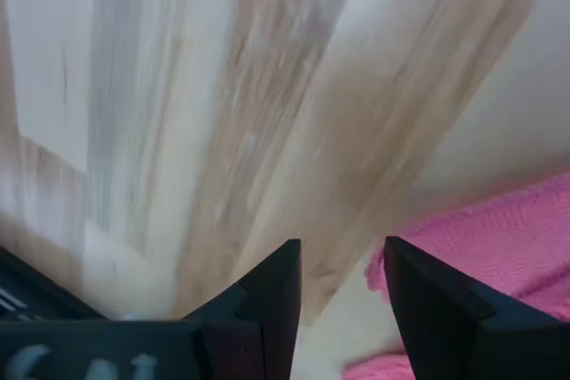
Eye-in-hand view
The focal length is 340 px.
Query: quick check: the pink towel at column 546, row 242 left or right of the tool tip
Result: Right.
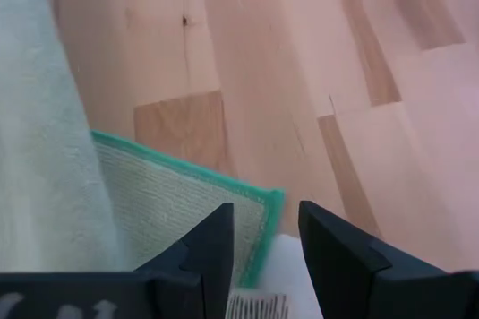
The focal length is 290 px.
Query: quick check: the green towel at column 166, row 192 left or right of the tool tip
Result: Left.
